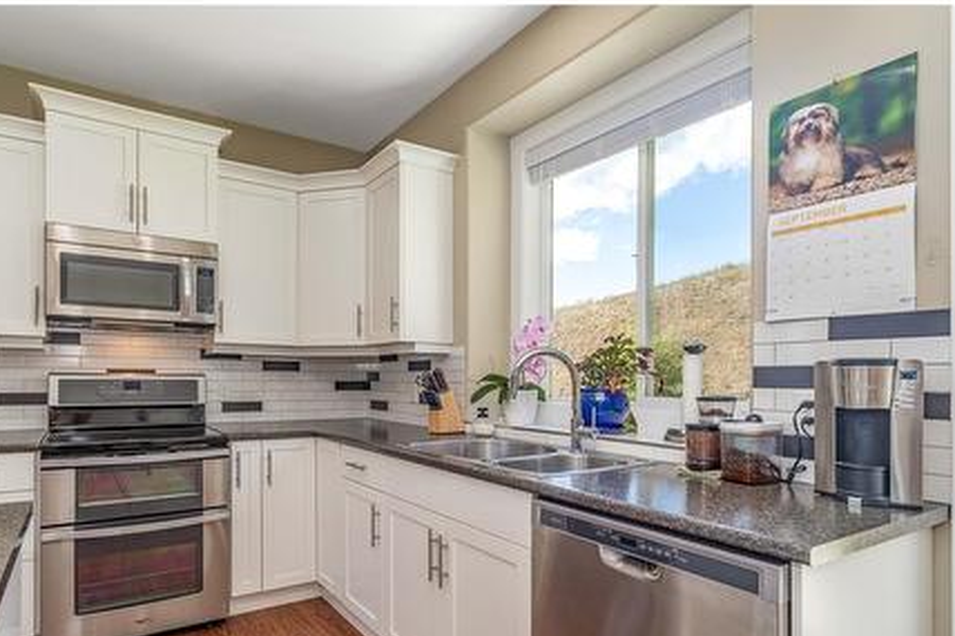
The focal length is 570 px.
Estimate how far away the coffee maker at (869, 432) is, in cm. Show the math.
Edge pixels: (869, 357), (869, 503)
Real size ≈ 32.3 cm
Size in pixels = 503 - 357 = 146 px
Distance = focal length * real size / size in pixels = 570 * 32.3 / 146 = 126.1 cm
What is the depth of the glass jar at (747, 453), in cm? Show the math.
Edge pixels: (751, 421), (751, 485)
Real size ≈ 16.3 cm
Size in pixels = 485 - 421 = 64 px
Distance = focal length * real size / size in pixels = 570 * 16.3 / 64 = 145.2 cm
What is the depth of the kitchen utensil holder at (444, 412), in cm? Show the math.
Edge pixels: (449, 389), (449, 434)
Real size ≈ 21.5 cm
Size in pixels = 434 - 389 = 45 px
Distance = focal length * real size / size in pixels = 570 * 21.5 / 45 = 272.3 cm
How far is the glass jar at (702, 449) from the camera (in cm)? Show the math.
Edge pixels: (702, 421), (702, 471)
Real size ≈ 14.2 cm
Size in pixels = 471 - 421 = 50 px
Distance = focal length * real size / size in pixels = 570 * 14.2 / 50 = 161.9 cm
